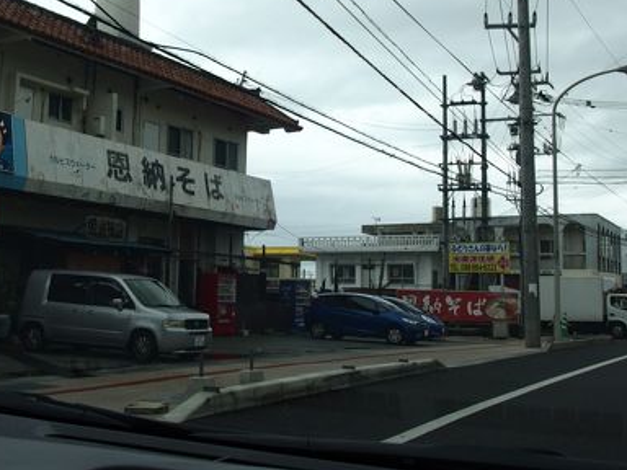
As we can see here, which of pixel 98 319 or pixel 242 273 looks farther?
pixel 242 273

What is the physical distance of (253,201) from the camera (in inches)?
993

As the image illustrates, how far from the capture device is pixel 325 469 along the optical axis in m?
3.20

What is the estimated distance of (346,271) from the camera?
206 ft

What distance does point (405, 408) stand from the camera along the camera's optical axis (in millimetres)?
7149

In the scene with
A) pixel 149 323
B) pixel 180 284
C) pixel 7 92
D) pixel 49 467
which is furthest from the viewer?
pixel 180 284

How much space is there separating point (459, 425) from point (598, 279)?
3546cm

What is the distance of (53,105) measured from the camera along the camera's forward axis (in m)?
20.1

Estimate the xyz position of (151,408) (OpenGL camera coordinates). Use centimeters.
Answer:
(-99, -106, -559)

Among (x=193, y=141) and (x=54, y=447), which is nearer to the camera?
(x=54, y=447)

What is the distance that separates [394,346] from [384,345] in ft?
1.68

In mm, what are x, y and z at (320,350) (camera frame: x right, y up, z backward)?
(148, -2504, -20209)

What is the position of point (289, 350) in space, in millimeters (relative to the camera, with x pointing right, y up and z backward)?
(-488, -2323, -18696)

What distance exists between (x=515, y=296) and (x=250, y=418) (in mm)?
30184

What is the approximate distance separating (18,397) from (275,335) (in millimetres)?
22137

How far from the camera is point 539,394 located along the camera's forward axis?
8.94m

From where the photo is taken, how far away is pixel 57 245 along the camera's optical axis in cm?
1912

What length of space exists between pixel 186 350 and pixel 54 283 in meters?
2.65

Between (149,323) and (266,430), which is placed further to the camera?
(149,323)

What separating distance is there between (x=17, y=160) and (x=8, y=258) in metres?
2.56

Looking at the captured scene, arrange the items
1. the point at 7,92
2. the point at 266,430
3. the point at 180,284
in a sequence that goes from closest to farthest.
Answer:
the point at 266,430 < the point at 7,92 < the point at 180,284

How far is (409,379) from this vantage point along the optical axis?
989 centimetres

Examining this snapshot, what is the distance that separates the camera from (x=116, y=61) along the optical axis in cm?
2027
